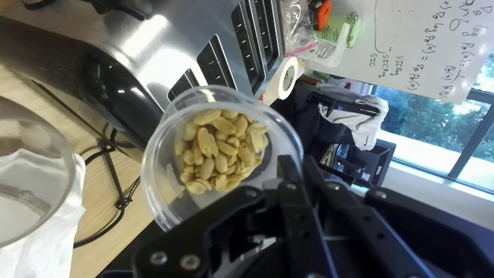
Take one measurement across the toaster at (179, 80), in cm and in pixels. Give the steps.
Real size ≈ 31.6 cm
Edge pixels: (24, 80), (269, 80)
Apparent size = 269 - 24 = 245 px
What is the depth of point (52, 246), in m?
0.387
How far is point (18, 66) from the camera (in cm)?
27.9
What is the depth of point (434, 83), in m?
1.083
